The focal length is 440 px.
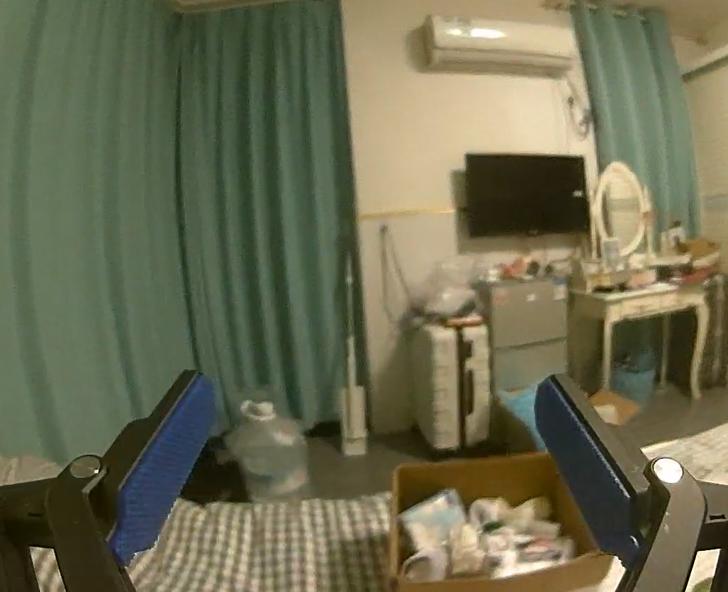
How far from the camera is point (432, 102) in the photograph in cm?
208.2

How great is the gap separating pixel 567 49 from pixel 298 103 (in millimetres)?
1518

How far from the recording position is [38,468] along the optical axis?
1.842ft

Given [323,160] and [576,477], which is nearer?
[576,477]

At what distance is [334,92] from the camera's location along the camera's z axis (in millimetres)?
2074

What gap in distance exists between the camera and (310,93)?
80.58 inches

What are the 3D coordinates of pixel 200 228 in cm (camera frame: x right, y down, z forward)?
(-80.4, -32.1, 203.3)

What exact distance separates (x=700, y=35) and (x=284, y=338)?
367.7cm

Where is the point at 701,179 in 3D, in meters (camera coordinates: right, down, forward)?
(2.164, -0.694, 2.115)

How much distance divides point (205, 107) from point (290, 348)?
1.316 m

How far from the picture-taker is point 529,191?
2088 millimetres

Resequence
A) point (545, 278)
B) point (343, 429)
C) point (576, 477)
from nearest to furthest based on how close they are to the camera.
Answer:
1. point (576, 477)
2. point (545, 278)
3. point (343, 429)

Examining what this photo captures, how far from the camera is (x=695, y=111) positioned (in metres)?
2.032

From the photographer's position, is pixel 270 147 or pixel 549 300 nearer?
pixel 549 300

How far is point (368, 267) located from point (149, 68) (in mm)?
1419

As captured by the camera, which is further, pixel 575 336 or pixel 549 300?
pixel 575 336

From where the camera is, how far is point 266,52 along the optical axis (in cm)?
201.9

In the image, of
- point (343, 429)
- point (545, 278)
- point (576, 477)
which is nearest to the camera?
point (576, 477)

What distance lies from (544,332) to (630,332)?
72.1 cm

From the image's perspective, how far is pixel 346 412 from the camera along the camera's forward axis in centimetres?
206.8

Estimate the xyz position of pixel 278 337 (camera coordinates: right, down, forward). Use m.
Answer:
(-0.428, 0.210, 2.179)

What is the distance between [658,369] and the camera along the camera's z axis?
2.172 meters

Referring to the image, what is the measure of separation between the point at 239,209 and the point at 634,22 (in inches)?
106.45
